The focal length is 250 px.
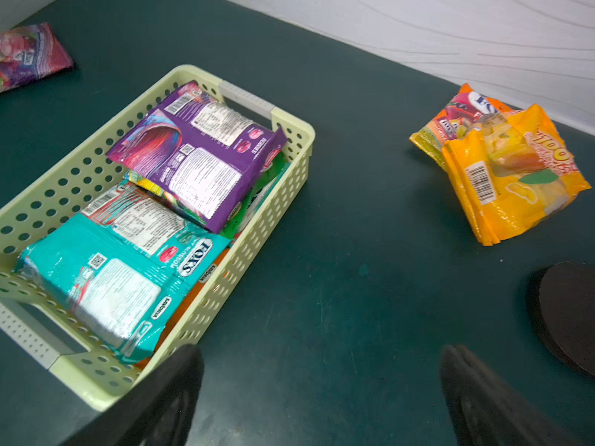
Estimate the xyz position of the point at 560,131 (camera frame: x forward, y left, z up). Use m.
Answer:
(0.397, -0.460, 0.149)

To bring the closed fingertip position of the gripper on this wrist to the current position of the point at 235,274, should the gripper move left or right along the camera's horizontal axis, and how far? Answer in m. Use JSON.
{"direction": "left", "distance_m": 0.076}

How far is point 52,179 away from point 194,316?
0.202 metres

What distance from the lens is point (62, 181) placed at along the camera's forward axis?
28.6 cm

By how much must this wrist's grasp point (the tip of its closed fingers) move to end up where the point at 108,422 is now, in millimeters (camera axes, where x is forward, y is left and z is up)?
(-33, 52, 5)

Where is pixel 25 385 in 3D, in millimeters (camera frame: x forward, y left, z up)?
(276, 269, -151)

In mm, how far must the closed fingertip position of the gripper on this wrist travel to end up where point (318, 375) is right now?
202

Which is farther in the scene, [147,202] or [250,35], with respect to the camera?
[250,35]

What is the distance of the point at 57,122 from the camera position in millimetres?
420

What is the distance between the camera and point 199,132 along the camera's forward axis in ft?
1.031

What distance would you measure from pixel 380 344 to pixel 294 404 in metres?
0.108

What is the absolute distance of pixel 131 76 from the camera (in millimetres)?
463

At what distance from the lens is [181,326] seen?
216 millimetres

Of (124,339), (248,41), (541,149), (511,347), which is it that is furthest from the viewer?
(248,41)

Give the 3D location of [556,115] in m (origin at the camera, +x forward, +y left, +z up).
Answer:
(0.397, -0.453, 0.175)

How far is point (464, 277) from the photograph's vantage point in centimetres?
30.6

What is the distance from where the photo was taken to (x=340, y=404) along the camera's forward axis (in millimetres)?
258

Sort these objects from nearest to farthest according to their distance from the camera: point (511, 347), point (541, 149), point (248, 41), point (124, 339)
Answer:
point (124, 339)
point (511, 347)
point (541, 149)
point (248, 41)

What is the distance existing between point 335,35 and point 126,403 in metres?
0.605

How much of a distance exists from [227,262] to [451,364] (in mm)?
193

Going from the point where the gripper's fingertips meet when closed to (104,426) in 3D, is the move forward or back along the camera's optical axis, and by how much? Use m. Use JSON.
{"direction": "back", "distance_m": 0.034}

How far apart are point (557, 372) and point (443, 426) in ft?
0.484

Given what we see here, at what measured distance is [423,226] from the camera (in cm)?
33.4

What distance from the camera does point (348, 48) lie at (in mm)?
494

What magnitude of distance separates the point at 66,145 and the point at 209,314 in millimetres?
346

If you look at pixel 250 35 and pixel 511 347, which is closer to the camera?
pixel 511 347

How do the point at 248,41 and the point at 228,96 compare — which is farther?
the point at 248,41
